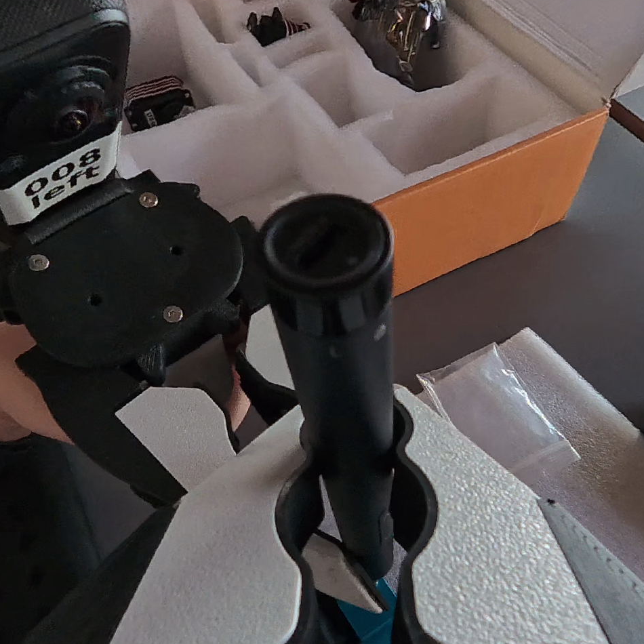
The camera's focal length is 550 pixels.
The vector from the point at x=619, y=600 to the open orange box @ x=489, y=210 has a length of 327 millimetres.
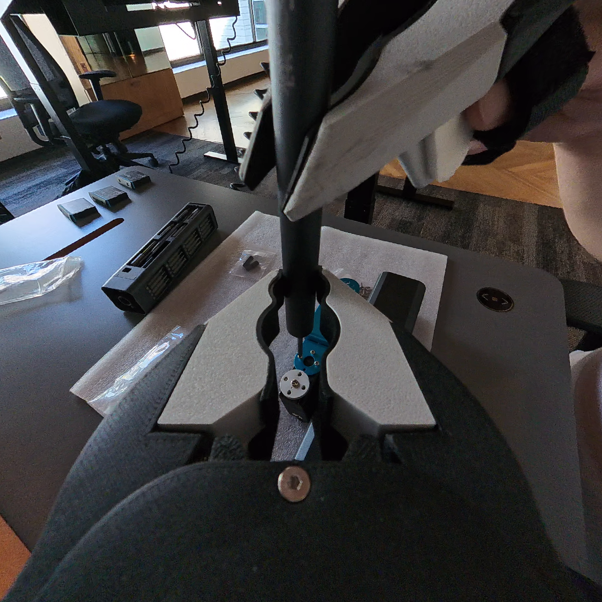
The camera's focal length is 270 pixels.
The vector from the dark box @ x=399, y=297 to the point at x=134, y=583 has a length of 231 millimetres.
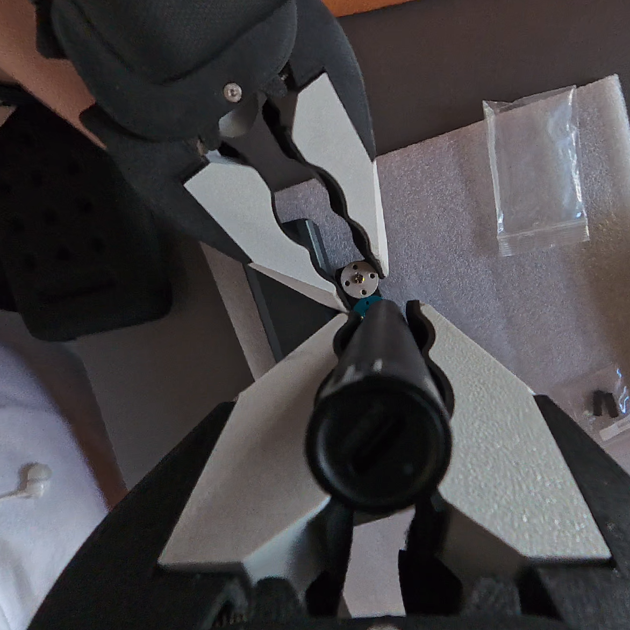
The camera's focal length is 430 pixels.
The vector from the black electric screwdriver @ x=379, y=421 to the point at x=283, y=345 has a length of 197 millimetres.
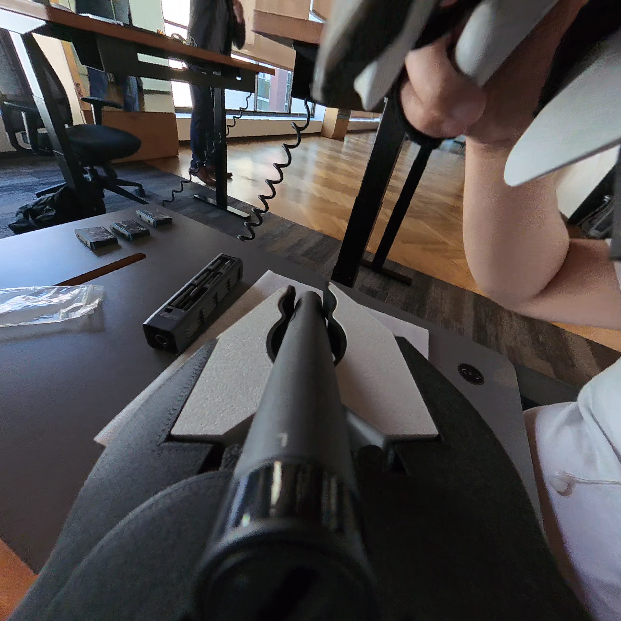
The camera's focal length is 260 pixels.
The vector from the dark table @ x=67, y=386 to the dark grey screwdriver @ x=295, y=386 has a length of 298 millimetres.
